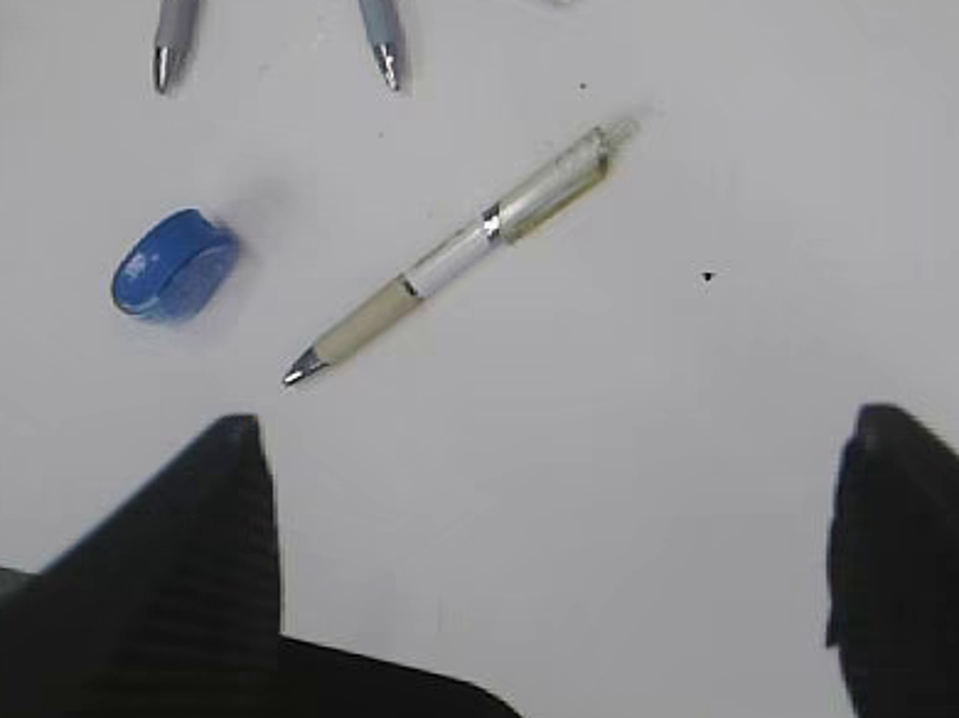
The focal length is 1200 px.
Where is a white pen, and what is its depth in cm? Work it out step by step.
Pixel: (579, 165)
Endpoints: (290, 385), (634, 126)
Size in the image = sqrt((634 - 290)^2 + (385 - 126)^2) = 431 px
True size ≈ 15.0 cm
Distance = focal length * true size / size in the image = 1200 * 15.0 / 431 = 41.8 cm
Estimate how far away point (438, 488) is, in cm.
41.4
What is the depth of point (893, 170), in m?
0.409
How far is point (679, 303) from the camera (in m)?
0.412
